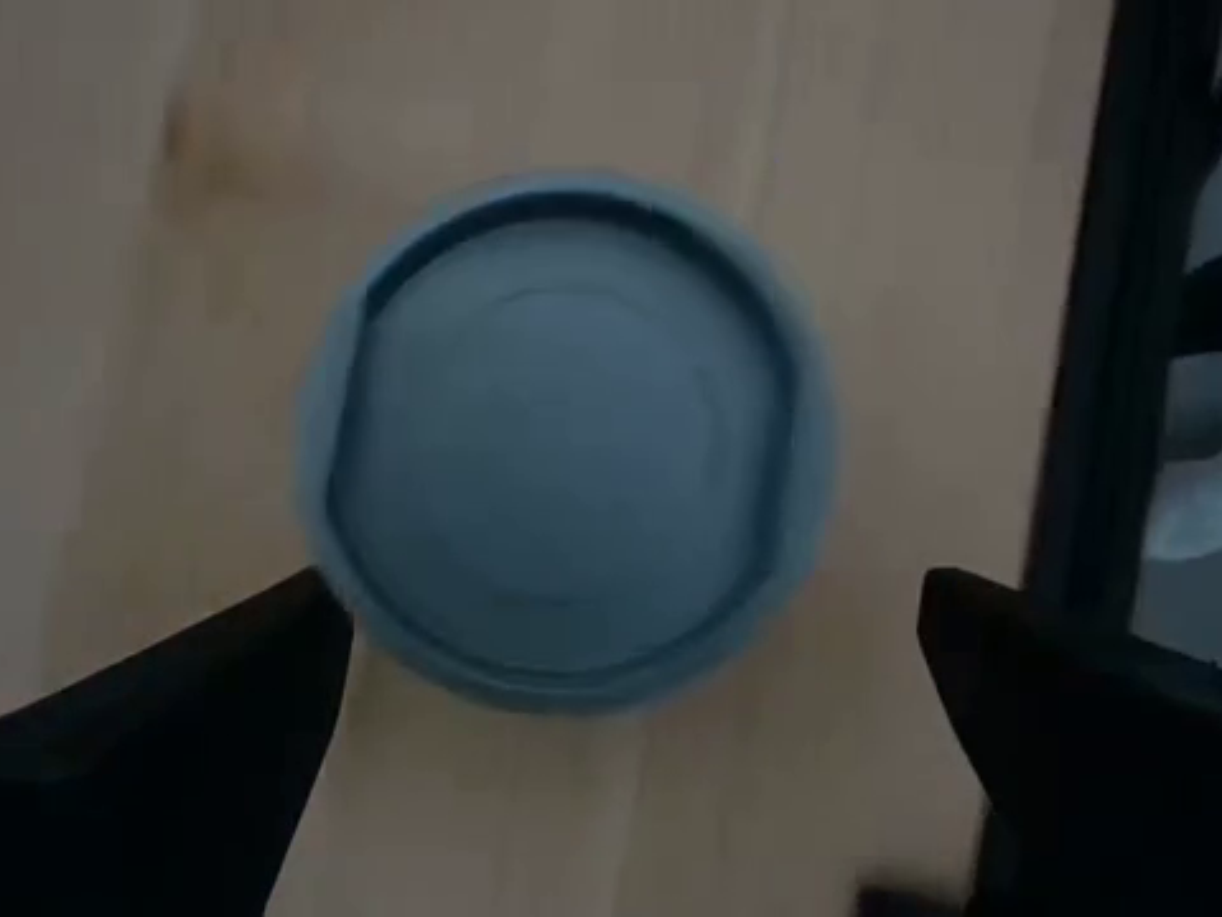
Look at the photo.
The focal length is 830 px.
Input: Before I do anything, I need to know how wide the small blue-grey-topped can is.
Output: Close to 6.6 centimetres.
